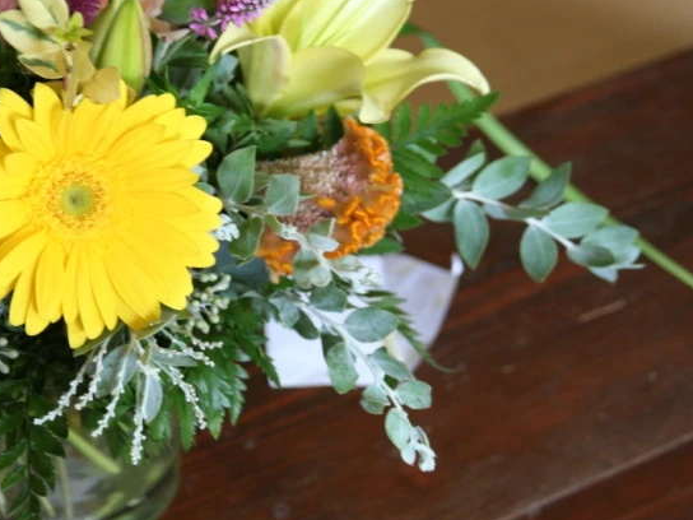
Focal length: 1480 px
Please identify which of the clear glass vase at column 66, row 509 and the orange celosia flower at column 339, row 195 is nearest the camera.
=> The orange celosia flower.
